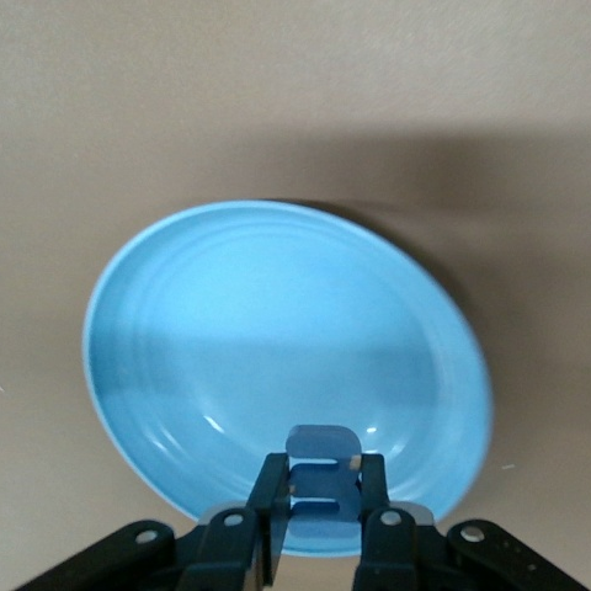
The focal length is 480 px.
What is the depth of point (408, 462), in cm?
24.1
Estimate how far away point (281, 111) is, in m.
0.20
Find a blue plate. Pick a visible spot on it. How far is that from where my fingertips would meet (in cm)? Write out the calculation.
Where the fingertips would meet: at (323, 481), depth ≈ 16.4 cm
Blue plate: at (246, 320), depth ≈ 23.4 cm
Ahead = object depth − fingertip depth = 23.4 − 16.4 = 7.0 cm
Right of the fingertips ≈ -4.2 cm
Down from the fingertips ≈ -5.3 cm
Total distance = √(ahead² + right² + down²) = √(7.0² + (-4.2)² + (-5.3)²) = 9.7 cm
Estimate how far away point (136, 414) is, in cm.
25.5
